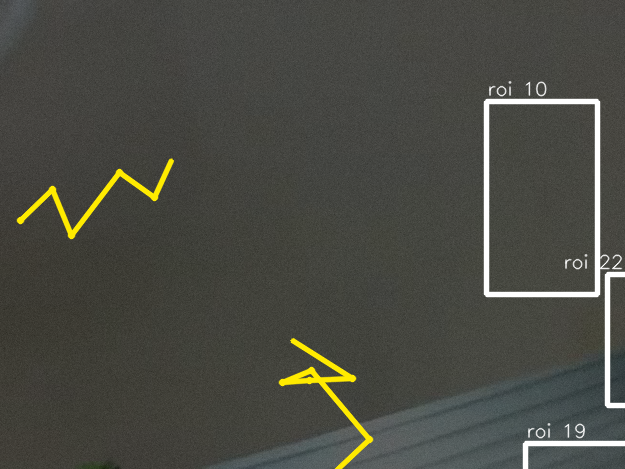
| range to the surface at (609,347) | 521 millimeters |
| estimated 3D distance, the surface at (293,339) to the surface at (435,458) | 328 millimeters |
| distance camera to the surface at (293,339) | 441 millimeters |
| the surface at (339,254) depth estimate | 433 millimeters |
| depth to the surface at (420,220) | 443 millimeters |
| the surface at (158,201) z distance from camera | 393 millimeters |
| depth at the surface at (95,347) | 405 millimeters |
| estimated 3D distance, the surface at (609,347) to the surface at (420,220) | 210 millimeters |
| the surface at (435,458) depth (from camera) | 687 millimeters |
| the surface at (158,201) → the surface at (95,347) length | 98 millimeters |
